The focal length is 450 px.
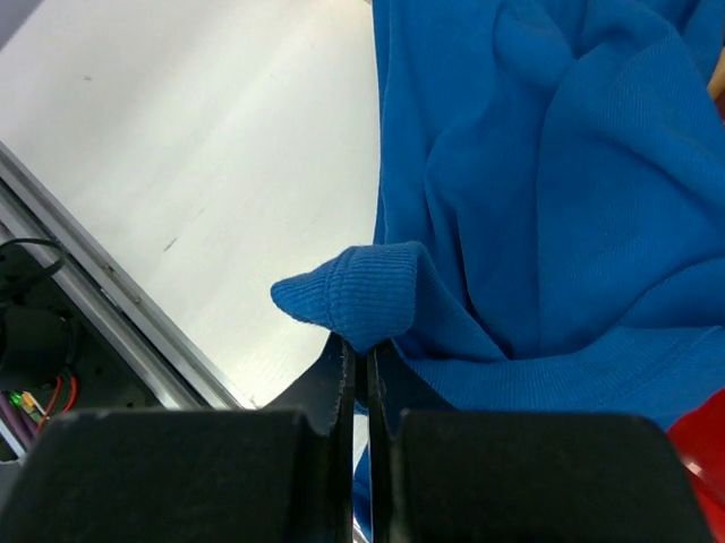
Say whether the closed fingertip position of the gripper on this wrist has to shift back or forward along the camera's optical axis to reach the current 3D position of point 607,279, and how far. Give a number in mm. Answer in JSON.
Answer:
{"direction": "forward", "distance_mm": 63}

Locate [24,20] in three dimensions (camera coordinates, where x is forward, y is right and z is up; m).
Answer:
(0.429, -0.334, 0.249)

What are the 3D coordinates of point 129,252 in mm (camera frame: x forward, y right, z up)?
(359, -194, 19)

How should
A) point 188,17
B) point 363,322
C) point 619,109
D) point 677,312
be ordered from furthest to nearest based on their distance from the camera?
1. point 188,17
2. point 619,109
3. point 677,312
4. point 363,322

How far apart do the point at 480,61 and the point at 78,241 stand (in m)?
0.355

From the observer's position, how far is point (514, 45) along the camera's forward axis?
26.5 centimetres

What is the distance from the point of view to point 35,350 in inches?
12.12

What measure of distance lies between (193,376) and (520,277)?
0.248 meters

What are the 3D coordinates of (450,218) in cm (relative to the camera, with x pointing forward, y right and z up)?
(30.0, 5.6, 3.9)

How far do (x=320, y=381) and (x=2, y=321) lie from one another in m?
0.304

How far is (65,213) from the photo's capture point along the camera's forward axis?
1.258 ft

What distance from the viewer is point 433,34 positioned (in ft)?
0.913

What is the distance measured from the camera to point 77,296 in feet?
1.179

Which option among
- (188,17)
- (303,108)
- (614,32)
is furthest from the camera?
(188,17)

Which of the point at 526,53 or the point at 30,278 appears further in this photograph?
the point at 30,278

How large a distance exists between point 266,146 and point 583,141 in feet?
0.747

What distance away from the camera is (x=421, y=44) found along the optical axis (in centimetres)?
28.4

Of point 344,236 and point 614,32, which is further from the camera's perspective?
point 344,236

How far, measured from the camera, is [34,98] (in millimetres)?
405

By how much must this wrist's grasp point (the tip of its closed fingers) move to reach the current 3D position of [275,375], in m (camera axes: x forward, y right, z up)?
(0.171, -0.064, -0.052)

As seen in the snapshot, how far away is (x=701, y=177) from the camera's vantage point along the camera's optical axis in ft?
0.615

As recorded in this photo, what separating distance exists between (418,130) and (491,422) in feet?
0.966

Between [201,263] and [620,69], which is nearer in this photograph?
[620,69]

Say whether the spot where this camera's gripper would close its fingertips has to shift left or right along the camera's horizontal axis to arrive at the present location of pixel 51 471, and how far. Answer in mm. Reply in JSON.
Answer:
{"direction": "left", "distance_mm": 21}

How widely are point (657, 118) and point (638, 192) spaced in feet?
0.118

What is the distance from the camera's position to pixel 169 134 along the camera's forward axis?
36.9 cm

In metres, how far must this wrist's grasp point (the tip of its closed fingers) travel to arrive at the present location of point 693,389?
0.132
